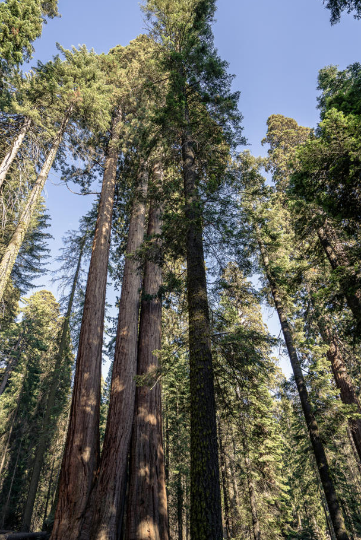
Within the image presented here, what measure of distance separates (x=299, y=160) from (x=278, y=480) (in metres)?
15.1

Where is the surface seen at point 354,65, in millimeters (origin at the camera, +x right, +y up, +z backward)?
(6105, 7164, -9800)

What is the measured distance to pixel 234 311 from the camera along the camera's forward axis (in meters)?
9.17

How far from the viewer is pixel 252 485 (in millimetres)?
10253

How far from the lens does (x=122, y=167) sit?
42.6 ft

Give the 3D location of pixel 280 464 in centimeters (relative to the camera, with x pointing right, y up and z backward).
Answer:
(490, -960, -1246)

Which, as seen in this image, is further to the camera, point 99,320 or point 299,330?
point 299,330

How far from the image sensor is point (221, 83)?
8.40 metres

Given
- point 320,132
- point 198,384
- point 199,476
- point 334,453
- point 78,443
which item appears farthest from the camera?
point 334,453

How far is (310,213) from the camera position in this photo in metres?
10.1

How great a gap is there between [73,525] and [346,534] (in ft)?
25.1

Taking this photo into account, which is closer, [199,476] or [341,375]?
[199,476]

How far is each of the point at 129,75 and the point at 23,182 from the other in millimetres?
7904

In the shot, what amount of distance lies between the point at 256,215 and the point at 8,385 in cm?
2915

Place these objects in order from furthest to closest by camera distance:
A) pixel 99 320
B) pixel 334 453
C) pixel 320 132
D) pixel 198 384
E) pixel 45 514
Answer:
pixel 45 514, pixel 334 453, pixel 320 132, pixel 99 320, pixel 198 384

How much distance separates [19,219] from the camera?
29.4 feet

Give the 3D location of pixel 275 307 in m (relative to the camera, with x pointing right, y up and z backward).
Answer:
(4.07, -1.62, -11.27)

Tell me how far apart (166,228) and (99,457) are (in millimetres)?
5991

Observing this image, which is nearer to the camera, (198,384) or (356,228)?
(198,384)

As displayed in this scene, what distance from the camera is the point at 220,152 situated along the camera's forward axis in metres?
8.10

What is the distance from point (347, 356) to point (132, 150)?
14005 millimetres

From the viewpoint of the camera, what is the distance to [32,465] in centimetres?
1845

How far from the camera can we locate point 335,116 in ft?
23.7
